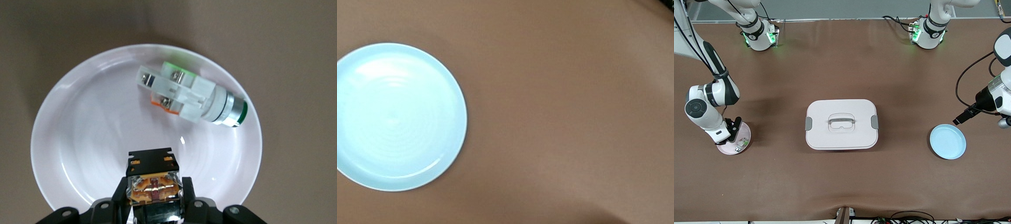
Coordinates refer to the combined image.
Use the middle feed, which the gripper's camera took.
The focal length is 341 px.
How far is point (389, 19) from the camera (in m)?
0.429
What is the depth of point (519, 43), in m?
0.466
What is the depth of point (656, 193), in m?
0.535
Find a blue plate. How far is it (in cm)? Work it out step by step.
Location: (391, 115)
Endpoints: (390, 43), (390, 191)
Size in pixels = 191 − 43 = 148 px
Actual size ≈ 18.8 cm
Distance from the camera = focal length × actual size ÷ size in pixels = 341 × 18.8 ÷ 148 = 43.3 cm
